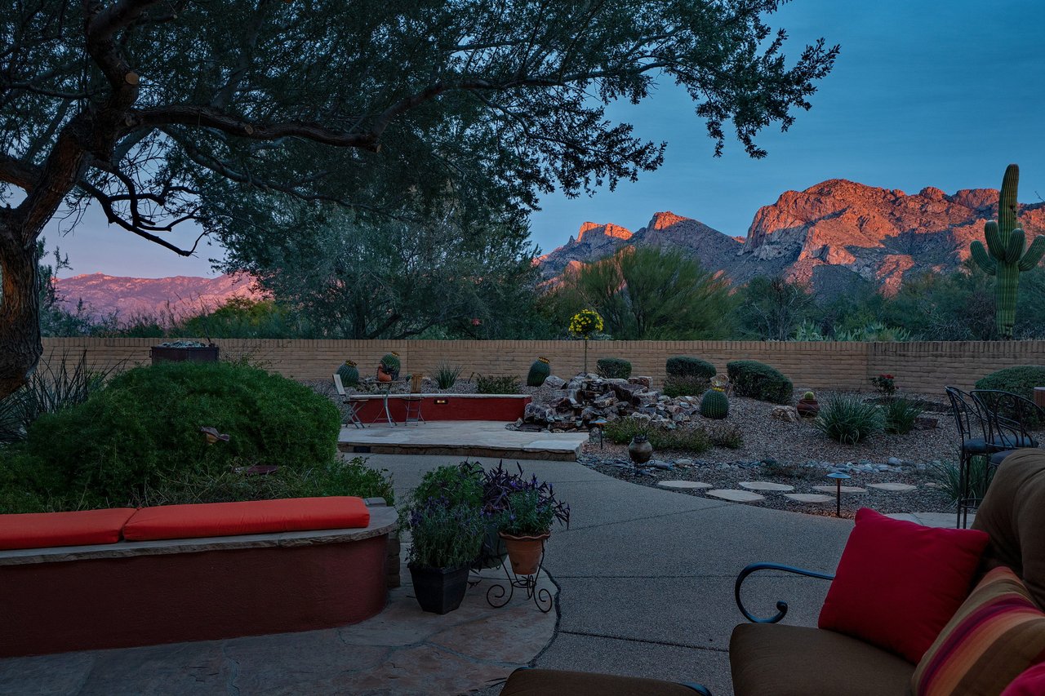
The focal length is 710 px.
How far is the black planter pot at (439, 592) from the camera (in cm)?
375.0
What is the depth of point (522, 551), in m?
3.98
